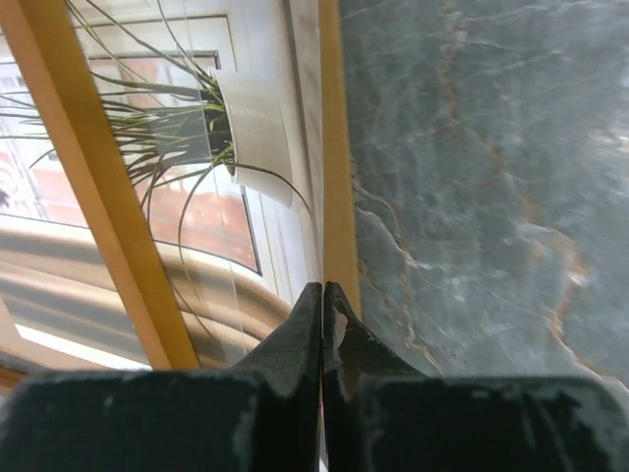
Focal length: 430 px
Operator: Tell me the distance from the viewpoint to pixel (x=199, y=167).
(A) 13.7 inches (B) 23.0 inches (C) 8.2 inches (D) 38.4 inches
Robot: C
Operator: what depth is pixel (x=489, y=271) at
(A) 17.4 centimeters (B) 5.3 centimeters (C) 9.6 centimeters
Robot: A
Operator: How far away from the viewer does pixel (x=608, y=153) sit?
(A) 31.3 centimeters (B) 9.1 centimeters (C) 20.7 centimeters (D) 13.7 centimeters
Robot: D
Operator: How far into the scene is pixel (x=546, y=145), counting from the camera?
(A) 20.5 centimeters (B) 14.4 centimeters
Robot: B
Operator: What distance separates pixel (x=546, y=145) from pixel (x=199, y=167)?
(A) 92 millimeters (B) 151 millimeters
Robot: B
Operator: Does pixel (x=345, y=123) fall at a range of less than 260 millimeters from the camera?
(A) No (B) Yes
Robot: B
